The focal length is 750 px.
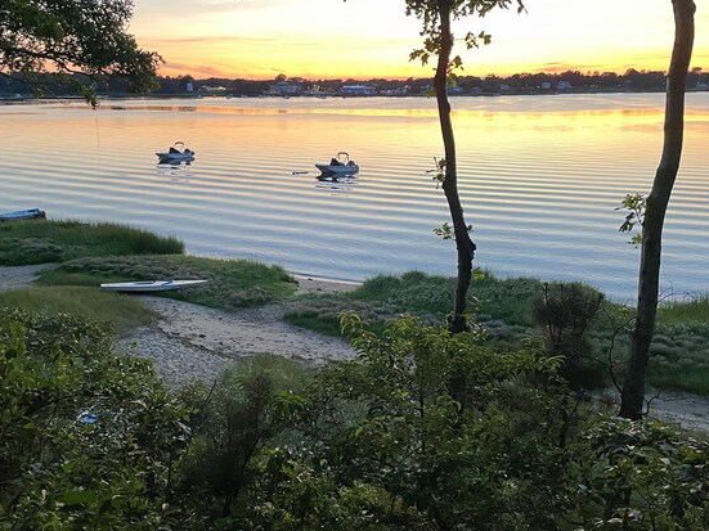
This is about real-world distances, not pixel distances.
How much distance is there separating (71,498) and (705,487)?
2396mm

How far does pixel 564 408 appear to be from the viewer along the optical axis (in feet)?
15.3

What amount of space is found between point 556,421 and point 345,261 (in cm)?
2243

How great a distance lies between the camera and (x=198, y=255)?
28.0 m

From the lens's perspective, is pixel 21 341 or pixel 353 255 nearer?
pixel 21 341

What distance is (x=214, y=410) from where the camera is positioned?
4.63 meters

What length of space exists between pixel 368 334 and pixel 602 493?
1486mm

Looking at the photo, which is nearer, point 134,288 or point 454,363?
point 454,363

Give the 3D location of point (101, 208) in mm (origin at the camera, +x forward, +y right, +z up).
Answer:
(39278, -13450, 3004)

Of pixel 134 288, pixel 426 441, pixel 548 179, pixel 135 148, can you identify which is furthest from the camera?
pixel 135 148

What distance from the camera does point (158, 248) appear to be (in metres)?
26.0

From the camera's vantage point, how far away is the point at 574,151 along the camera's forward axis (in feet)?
196

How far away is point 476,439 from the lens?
368 cm

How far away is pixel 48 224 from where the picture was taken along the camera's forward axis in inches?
1105

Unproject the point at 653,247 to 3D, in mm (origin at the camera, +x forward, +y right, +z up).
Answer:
(6243, 2469, 150)

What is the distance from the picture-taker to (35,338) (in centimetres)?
527

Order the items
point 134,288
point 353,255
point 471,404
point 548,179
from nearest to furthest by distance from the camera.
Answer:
point 471,404 < point 134,288 < point 353,255 < point 548,179

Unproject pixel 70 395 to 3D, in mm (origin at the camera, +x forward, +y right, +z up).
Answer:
(3912, -1502, -686)

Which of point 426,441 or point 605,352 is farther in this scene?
point 605,352

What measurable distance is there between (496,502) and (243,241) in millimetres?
28173

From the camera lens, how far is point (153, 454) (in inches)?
157

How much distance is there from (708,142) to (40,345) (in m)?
64.6

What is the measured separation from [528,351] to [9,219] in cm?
3157
